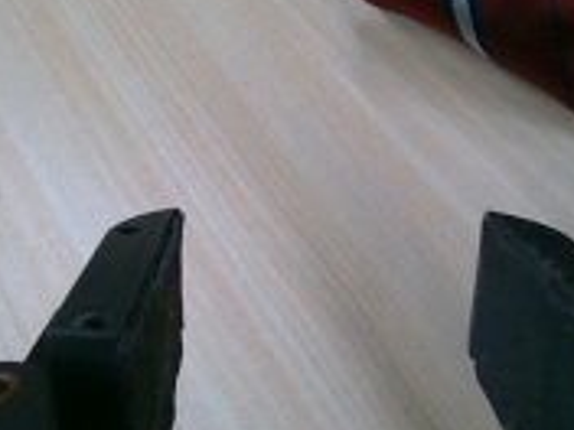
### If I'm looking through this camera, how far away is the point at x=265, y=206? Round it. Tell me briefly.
Somewhere near 0.18 m.

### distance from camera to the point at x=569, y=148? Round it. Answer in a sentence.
It's 0.16 m away.

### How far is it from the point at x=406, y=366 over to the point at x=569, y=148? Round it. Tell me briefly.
Roughly 0.06 m in a straight line.

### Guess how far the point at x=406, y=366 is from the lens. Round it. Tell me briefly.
Approximately 0.16 m.

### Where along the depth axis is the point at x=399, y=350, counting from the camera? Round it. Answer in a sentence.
I'd say 0.16 m.

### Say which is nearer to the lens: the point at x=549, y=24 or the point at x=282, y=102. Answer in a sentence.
The closer one is the point at x=549, y=24.

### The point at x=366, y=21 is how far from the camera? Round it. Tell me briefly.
Close to 0.18 m.

